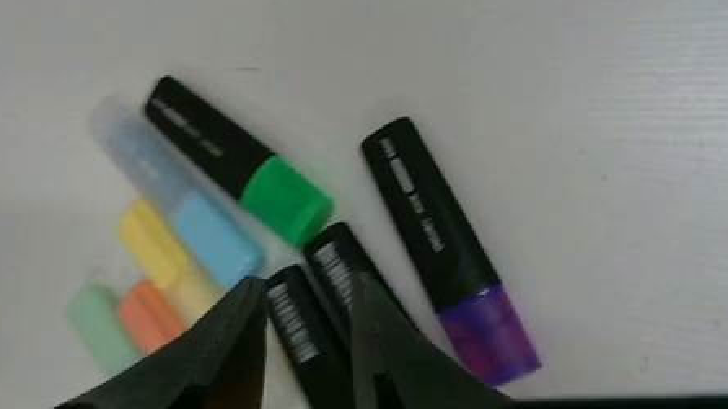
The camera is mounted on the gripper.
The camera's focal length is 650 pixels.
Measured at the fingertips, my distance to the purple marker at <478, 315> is 0.10 m.
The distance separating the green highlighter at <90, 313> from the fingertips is 0.19 m.
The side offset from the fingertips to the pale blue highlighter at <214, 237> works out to 0.04 m to the left.
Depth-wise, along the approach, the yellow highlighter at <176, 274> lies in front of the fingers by 0.08 m.
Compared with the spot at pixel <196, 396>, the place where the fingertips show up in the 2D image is higher.
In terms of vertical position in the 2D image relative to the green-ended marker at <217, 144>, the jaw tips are further down.
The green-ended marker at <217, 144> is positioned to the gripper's left.
